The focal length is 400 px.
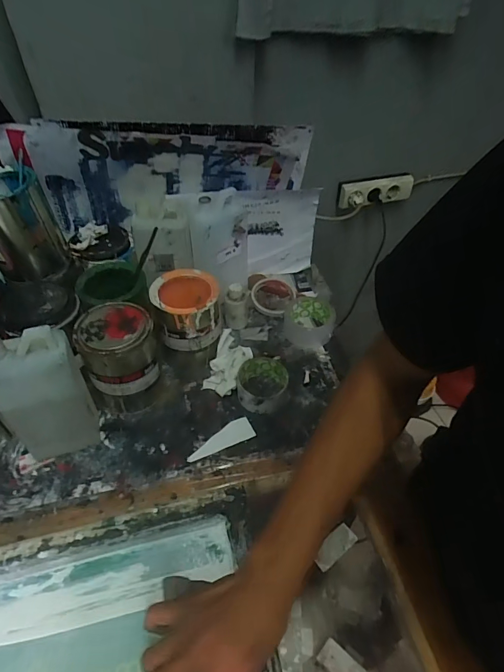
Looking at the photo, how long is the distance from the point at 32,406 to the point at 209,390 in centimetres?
26.3

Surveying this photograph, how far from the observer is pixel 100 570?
0.476 m

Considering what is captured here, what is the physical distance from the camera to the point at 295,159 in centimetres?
67.7

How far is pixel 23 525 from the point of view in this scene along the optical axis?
528mm

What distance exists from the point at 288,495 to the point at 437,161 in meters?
1.055

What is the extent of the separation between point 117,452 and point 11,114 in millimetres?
583

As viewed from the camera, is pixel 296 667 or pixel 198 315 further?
pixel 198 315

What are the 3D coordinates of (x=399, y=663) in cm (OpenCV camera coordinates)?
(16.0, 35.5, 43.7)

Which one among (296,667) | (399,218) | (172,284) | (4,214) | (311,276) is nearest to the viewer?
(296,667)

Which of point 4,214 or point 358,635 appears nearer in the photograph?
point 358,635

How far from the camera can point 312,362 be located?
72.2 centimetres

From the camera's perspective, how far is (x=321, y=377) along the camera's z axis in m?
0.692

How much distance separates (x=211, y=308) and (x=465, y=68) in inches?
31.81

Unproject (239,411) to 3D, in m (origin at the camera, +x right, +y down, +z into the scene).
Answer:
(-0.019, 0.121, 0.644)

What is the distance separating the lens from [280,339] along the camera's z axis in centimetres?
75.0

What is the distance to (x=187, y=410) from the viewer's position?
0.648m

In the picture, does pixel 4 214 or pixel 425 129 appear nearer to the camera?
pixel 4 214

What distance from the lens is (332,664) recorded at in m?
0.436

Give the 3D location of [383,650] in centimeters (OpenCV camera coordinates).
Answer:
(14.5, 34.7, 44.5)

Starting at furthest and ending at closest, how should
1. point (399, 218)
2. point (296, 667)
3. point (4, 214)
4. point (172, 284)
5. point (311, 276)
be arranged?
point (399, 218) > point (311, 276) > point (172, 284) > point (4, 214) > point (296, 667)

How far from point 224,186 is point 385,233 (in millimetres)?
574

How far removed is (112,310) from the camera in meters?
0.597

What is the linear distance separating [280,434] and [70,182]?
532 mm
